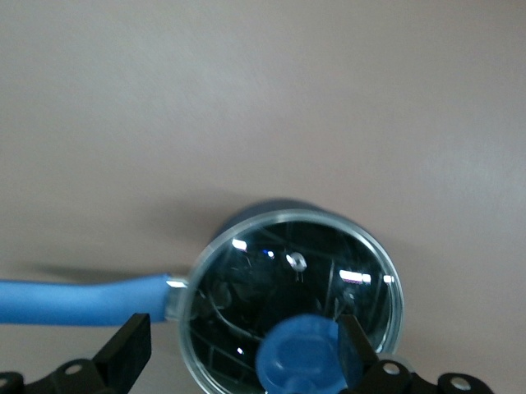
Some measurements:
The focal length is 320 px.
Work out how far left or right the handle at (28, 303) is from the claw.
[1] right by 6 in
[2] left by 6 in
2
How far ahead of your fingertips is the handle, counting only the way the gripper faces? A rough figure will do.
2 in
